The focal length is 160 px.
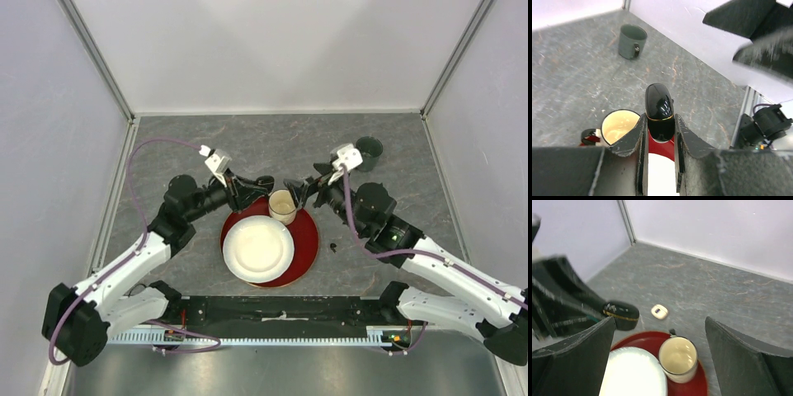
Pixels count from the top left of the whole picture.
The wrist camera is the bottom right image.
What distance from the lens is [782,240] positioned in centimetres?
50.3

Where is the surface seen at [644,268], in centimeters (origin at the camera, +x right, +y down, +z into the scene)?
(-8.0, -13.3, 72.2)

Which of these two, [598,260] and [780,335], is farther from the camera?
[598,260]

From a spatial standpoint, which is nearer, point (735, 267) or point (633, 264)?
point (735, 267)

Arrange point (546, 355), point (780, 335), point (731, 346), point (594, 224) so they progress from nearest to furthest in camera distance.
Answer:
1. point (546, 355)
2. point (731, 346)
3. point (780, 335)
4. point (594, 224)

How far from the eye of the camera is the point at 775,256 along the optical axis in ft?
1.789

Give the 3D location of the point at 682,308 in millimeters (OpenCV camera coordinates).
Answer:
(70, 36, 545)

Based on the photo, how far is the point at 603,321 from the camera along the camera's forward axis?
13.0 centimetres

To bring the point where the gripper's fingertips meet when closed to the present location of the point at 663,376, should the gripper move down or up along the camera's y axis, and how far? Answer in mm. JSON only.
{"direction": "down", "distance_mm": 162}

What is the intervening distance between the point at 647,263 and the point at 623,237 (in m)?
0.283

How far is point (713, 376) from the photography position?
0.395 meters

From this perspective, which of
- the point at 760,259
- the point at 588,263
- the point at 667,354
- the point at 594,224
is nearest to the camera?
the point at 667,354

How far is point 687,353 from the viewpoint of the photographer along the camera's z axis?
40.8 centimetres

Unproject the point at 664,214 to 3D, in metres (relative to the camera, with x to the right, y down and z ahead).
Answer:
(0.012, -0.373, 0.703)

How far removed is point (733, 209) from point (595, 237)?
0.608 m

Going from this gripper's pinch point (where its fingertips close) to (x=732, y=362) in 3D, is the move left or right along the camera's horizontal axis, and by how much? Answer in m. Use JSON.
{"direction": "right", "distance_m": 0.043}

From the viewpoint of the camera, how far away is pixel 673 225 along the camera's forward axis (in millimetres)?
715

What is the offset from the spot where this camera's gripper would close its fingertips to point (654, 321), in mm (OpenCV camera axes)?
(-23, 55, 382)

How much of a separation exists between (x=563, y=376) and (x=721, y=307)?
0.514 meters

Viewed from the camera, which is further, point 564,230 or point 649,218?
point 649,218

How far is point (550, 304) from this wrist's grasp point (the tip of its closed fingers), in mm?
147

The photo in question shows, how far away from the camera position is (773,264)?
0.569 meters

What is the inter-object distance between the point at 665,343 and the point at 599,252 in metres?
0.641

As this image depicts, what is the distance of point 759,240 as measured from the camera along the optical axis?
54.3 centimetres

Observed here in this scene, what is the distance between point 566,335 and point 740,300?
1.655 ft

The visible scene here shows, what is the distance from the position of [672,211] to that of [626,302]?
0.425 m

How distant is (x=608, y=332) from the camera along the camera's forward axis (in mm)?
132
